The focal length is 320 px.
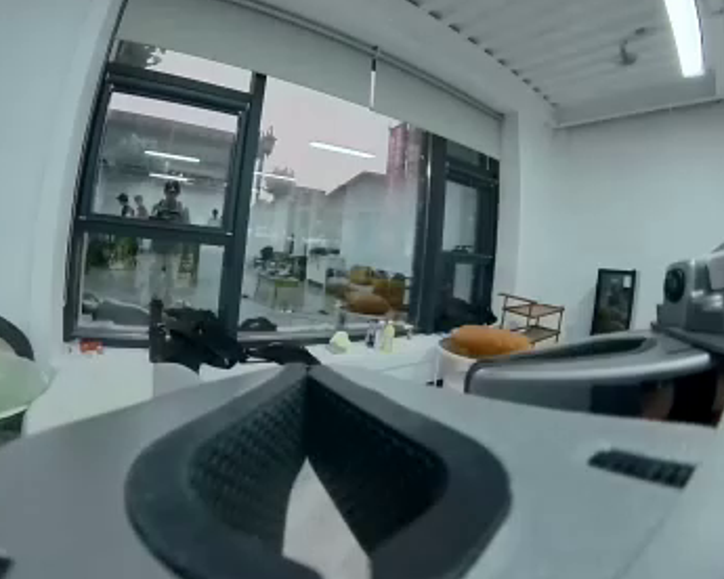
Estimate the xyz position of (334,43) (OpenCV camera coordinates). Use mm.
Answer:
(-132, -1688, 1760)

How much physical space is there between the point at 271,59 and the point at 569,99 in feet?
11.283

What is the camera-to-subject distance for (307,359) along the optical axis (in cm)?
176.7

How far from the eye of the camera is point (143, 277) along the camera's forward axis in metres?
1.567

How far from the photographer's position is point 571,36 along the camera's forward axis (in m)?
1.968

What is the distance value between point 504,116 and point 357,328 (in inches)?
104.88

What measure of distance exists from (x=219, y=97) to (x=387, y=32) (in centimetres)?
130.2

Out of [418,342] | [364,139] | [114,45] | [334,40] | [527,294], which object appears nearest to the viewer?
[114,45]

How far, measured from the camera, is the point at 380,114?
208.0cm

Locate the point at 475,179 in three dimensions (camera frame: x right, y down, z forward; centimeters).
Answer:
(114.6, -103.8, 297.1)

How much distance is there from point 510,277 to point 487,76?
1.938m

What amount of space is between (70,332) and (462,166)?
3.249m

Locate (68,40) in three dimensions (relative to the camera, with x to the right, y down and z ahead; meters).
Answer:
(-1.304, -1.061, 0.747)

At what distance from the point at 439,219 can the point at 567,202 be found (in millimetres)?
1871

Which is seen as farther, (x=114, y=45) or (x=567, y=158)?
(x=567, y=158)

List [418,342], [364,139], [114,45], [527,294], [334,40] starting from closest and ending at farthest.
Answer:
1. [114,45]
2. [334,40]
3. [364,139]
4. [418,342]
5. [527,294]

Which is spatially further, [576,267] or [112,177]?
[576,267]

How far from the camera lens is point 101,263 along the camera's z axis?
4.621ft

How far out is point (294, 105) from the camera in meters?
1.808

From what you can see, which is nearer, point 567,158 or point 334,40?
point 334,40

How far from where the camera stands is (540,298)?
349.4 centimetres

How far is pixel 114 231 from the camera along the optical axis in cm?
131.9

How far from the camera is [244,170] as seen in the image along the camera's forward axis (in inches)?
64.91
